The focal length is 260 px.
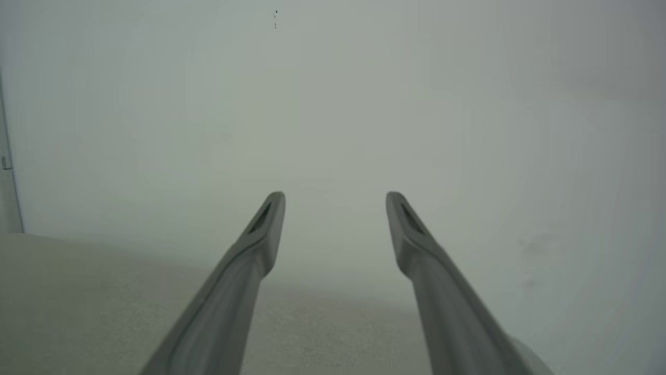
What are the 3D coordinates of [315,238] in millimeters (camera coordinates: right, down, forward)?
(-40, 130, 615)

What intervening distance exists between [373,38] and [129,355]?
0.649 meters

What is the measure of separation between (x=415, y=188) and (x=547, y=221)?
11.76 inches

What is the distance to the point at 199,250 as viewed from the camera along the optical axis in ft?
2.167

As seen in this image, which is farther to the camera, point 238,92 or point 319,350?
point 238,92

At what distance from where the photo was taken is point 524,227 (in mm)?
562

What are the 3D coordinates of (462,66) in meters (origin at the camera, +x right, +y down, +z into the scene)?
(0.270, -0.242, 0.523)

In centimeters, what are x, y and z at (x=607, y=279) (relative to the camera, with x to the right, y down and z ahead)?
(64.2, 22.3, 56.3)

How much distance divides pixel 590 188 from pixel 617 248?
0.163m

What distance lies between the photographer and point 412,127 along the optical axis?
0.552 meters

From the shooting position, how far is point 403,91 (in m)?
0.543

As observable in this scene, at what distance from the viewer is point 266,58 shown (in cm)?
56.2

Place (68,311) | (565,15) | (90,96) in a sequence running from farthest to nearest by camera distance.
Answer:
(90,96), (565,15), (68,311)

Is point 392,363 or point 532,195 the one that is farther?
point 532,195

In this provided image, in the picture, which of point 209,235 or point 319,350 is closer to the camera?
point 319,350

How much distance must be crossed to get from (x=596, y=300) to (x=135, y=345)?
0.913m

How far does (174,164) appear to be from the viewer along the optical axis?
24.89 inches

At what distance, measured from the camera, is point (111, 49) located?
23.56 inches

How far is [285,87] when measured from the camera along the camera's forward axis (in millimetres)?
568

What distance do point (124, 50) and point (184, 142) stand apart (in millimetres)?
263

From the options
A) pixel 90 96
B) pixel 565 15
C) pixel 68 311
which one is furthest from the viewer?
pixel 90 96

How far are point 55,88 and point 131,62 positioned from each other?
0.249m

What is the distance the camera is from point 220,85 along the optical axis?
583mm
